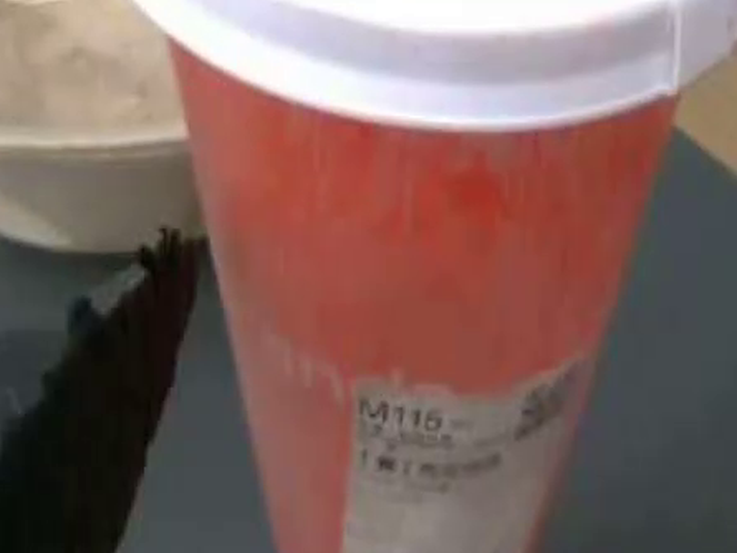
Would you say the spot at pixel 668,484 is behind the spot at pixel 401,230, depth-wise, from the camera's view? yes
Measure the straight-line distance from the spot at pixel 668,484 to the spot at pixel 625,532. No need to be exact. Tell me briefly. Best guess: 2 cm.
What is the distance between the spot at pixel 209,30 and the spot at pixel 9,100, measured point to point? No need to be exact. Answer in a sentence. It comes to 26 cm.
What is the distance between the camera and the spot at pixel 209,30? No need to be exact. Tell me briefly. Depth: 9 cm.
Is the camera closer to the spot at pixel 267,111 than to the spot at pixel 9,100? yes
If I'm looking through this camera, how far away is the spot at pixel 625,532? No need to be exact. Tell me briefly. Depth: 25 cm.
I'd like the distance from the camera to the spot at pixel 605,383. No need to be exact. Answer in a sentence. It's roughly 28 cm from the lens.
